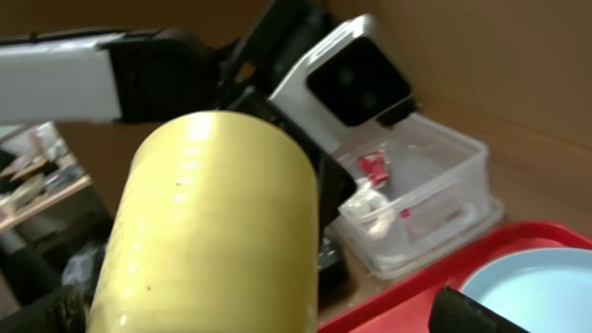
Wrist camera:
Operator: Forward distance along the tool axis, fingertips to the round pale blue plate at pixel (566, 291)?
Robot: ~215 millimeters
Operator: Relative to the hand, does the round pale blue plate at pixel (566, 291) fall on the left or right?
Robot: right
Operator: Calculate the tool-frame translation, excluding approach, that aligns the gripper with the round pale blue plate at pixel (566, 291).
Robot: 294 millimeters right, 194 millimeters down
